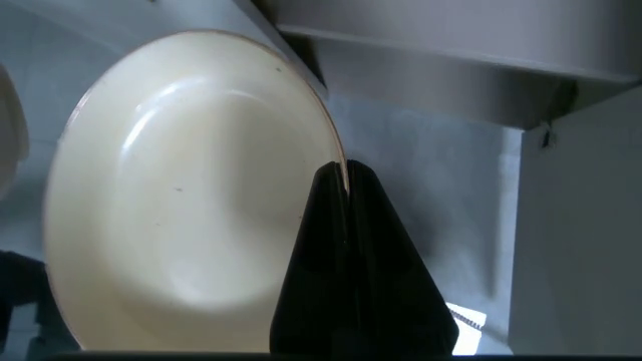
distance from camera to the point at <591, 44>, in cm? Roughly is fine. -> 25 centimetres
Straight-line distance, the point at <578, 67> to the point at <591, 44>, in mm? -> 19 millimetres
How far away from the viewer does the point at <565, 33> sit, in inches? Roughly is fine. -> 10 inches
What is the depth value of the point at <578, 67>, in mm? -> 254 millimetres
